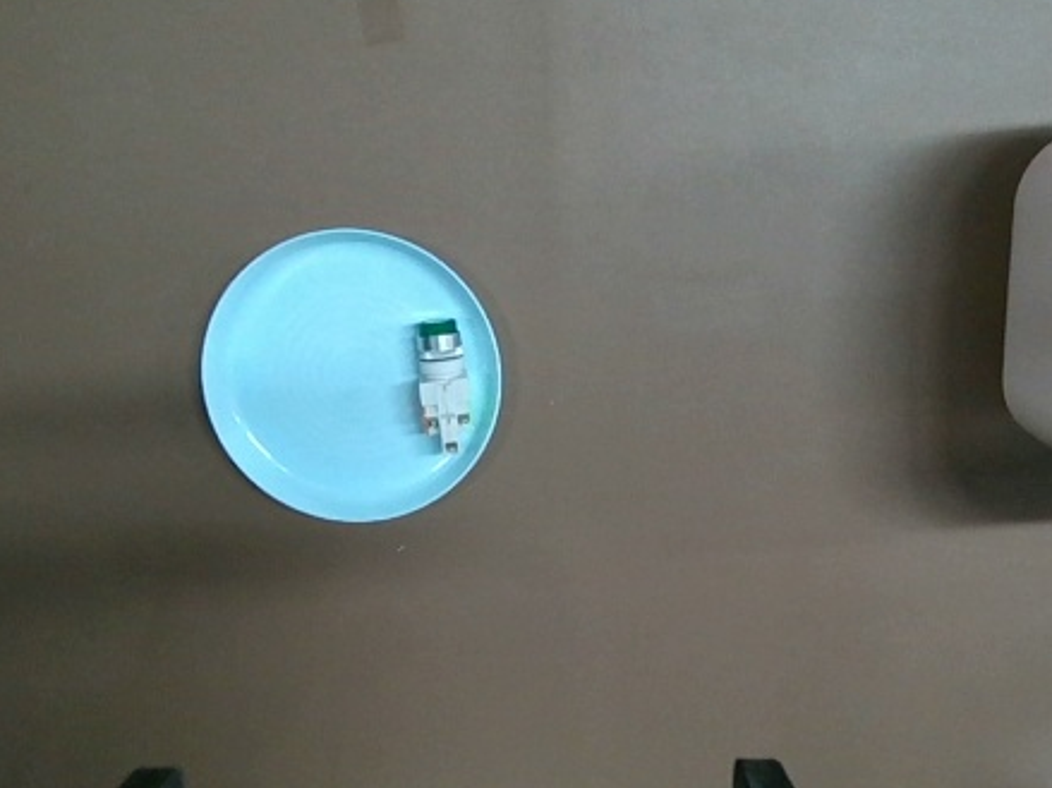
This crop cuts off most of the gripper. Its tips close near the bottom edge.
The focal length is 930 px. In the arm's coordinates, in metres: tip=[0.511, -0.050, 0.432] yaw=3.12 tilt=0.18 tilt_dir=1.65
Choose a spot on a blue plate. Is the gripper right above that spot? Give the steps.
Blue plate: at (310, 374)
Spot straight below the gripper: (493, 356)
Gap right in the picture ≈ -0.115 m
Gap up in the picture ≈ -0.010 m
Picture right, in the arm's axes = (cos(yaw), sin(yaw)) = (cos(3.12), sin(3.12)) = (-1.000, 0.022)
Picture up, in the arm's axes = (-sin(yaw), cos(yaw)) = (-0.022, -1.000)
Move = gap right × picture right + gap up × picture up = -0.115 × (-1.000, 0.022) + (-0.010) × (-0.022, -1.000) = (0.115, 0.007) m
Goal = tip + move = (0.511, -0.050) + (0.115, 0.007) = (0.626, -0.043) m
Length of the move = √(0.115² + 0.007²) = 0.115 m
Lined up (within 0.02 m)? 0.115 ≥ 0.02, so no
